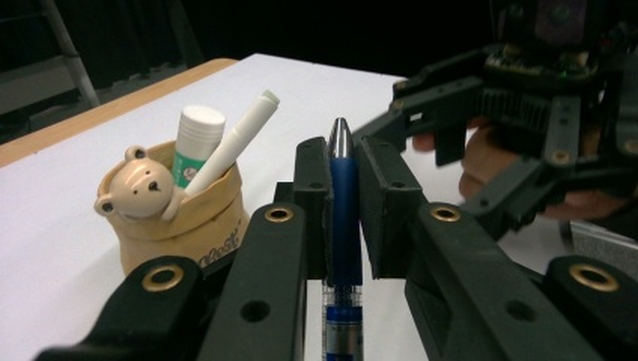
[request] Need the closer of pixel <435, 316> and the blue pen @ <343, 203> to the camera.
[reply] pixel <435, 316>
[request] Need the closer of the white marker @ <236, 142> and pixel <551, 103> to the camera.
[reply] pixel <551, 103>
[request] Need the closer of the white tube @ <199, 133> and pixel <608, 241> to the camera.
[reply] the white tube @ <199, 133>
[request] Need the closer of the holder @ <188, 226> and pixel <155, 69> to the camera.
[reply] the holder @ <188, 226>
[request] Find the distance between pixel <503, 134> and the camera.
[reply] 19 centimetres
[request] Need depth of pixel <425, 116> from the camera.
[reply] 17 centimetres
